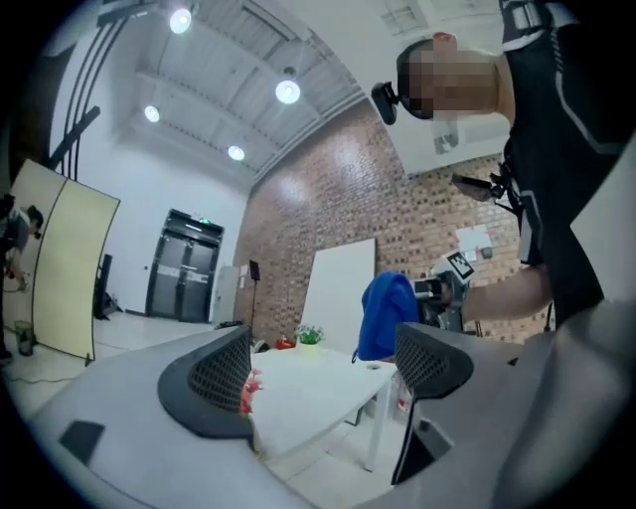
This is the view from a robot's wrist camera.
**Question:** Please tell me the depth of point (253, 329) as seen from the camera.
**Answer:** 2.847m

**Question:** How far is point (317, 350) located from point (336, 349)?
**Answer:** 0.794m

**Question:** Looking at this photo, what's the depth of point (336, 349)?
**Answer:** 1.385m

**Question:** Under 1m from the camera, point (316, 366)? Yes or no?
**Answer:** yes

